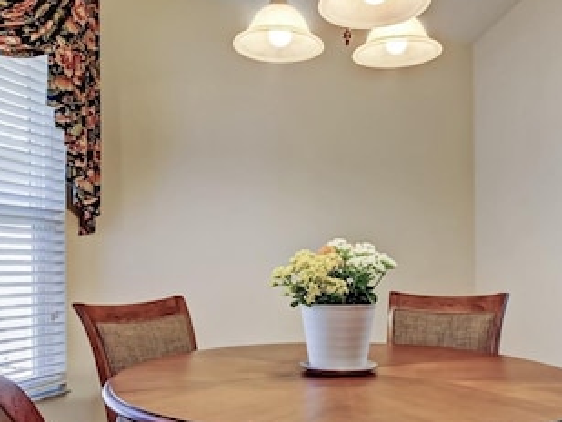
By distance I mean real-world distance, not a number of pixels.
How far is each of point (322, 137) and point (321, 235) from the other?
53cm

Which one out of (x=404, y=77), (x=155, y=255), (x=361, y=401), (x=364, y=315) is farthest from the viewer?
(x=404, y=77)

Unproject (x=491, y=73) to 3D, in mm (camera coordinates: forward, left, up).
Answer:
(3601, -1225, 790)

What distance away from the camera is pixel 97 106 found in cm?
271

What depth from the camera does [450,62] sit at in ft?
12.1

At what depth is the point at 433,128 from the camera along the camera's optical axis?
143 inches

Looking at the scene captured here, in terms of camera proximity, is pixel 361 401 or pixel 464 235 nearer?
pixel 361 401

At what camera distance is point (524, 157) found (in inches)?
131

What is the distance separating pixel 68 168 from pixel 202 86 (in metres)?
0.81

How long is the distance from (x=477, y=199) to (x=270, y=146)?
4.47ft

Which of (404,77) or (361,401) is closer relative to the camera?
(361,401)

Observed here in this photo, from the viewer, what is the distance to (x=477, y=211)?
12.0 feet

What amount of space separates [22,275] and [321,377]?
1.50 m

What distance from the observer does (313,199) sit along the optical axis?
3258mm

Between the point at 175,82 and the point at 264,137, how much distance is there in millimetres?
520

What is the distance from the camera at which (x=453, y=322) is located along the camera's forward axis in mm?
2242

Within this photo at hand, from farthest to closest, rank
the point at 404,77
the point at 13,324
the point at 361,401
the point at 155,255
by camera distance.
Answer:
the point at 404,77 > the point at 155,255 > the point at 13,324 > the point at 361,401

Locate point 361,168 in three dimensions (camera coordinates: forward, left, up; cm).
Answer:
(340, -44, 23)

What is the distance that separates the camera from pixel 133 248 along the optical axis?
2.83 m

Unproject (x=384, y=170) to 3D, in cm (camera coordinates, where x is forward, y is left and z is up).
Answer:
(347, -59, 23)

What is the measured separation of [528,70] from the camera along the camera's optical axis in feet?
10.9

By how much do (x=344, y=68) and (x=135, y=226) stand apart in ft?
4.75

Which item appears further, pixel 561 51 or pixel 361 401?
pixel 561 51
